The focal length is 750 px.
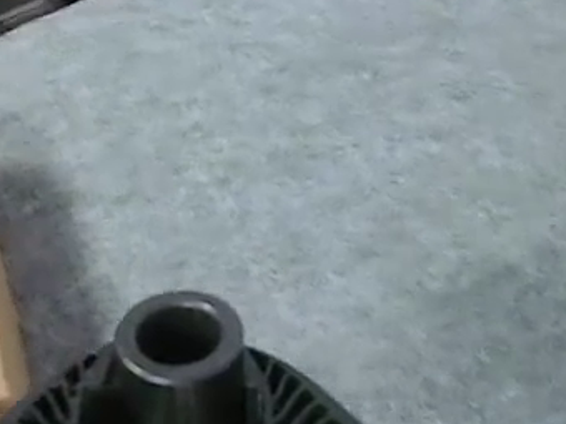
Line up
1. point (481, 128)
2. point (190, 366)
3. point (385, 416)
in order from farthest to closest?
point (481, 128) → point (385, 416) → point (190, 366)

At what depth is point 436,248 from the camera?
14.75 inches

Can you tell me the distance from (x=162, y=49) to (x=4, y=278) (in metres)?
0.18

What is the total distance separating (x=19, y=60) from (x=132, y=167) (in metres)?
0.12

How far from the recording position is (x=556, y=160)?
40.0cm

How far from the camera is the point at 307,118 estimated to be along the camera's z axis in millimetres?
425

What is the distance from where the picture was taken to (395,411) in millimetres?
330

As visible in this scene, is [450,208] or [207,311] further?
[450,208]

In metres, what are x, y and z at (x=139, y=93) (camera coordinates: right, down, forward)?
(-0.085, -0.070, 0.444)

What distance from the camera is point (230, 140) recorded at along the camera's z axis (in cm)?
42.0

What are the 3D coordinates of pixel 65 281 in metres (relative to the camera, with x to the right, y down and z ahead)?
(-0.110, 0.035, 0.375)

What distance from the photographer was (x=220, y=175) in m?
0.41

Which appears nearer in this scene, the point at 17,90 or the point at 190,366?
the point at 190,366

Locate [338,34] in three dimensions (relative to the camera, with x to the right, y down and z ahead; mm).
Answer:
(32, -105, 459)

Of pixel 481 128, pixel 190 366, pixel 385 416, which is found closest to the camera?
pixel 190 366

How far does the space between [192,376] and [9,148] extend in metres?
0.35

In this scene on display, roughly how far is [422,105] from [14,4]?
1286 mm

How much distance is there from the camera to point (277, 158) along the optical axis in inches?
16.15

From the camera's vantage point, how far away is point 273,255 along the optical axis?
1.236ft

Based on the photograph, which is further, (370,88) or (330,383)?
(370,88)

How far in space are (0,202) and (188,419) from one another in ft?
1.06

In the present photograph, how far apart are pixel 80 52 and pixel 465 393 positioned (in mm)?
303

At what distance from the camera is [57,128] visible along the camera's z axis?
434 mm
